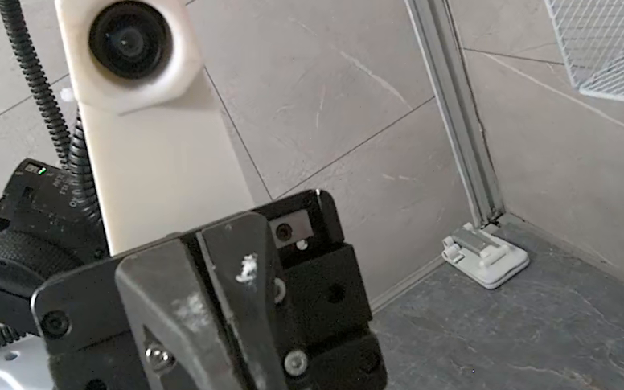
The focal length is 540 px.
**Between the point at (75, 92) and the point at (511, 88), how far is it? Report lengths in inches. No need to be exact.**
24

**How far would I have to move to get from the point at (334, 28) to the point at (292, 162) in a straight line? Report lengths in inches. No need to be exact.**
7

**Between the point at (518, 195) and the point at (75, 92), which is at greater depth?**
point at (518, 195)

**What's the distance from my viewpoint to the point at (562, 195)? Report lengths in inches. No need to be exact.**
26

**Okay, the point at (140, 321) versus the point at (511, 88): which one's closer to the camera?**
point at (140, 321)

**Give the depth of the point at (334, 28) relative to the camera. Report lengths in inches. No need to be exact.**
27

